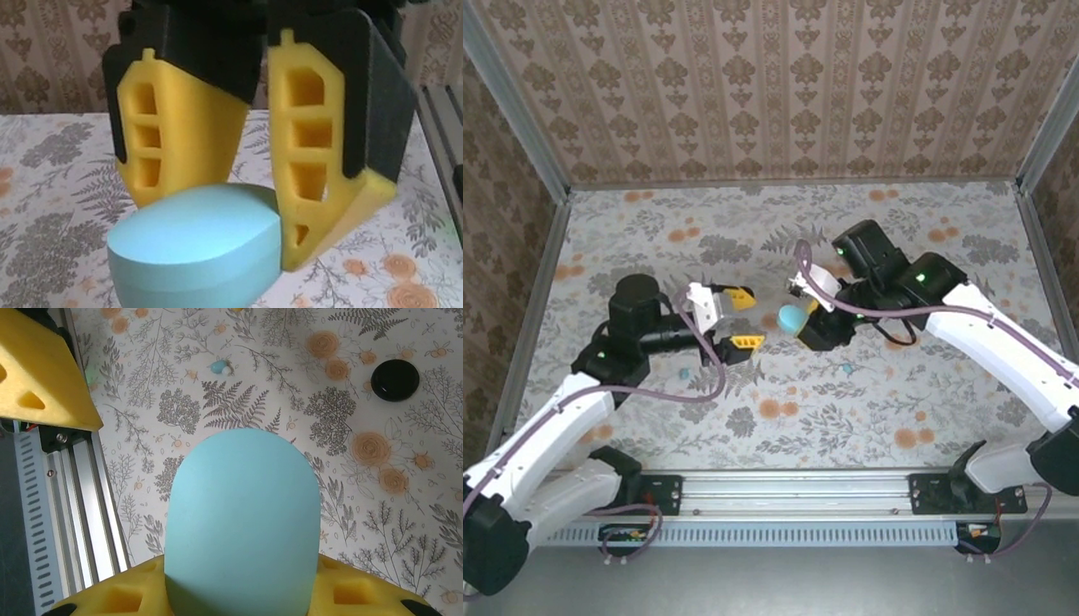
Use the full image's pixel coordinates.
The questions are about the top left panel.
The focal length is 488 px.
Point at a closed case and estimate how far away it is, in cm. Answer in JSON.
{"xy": [195, 261], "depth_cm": 11.5}
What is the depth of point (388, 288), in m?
0.42
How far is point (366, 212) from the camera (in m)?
0.14
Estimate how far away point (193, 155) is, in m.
0.16
